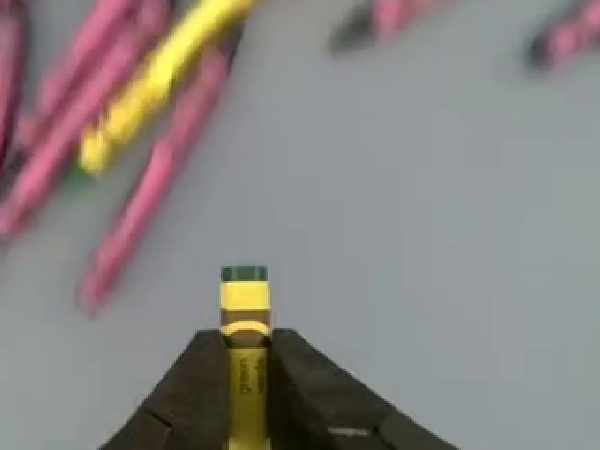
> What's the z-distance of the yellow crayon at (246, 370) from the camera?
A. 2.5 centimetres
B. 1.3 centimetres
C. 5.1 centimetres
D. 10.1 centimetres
D
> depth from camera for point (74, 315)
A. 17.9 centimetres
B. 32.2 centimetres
A
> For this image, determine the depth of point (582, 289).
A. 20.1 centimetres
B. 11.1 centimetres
A
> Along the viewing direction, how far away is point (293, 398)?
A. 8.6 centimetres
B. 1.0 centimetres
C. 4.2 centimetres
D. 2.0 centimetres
A
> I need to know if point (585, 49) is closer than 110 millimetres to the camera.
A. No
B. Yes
A
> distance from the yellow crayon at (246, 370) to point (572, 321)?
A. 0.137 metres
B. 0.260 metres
A
